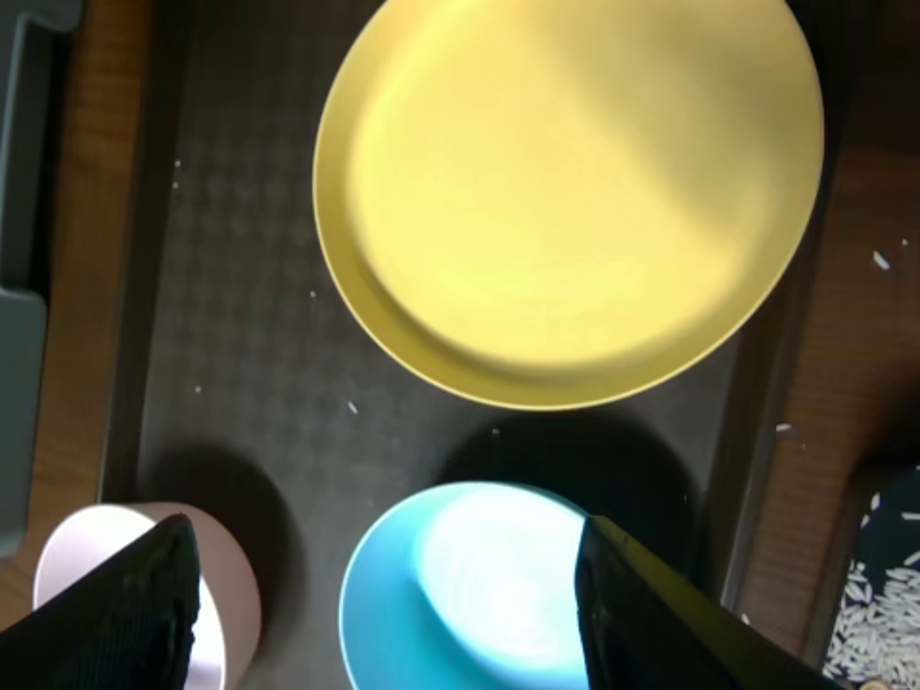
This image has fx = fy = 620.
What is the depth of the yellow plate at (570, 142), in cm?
22.8
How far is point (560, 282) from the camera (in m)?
0.246
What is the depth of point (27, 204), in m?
0.353
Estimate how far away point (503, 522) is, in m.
0.257
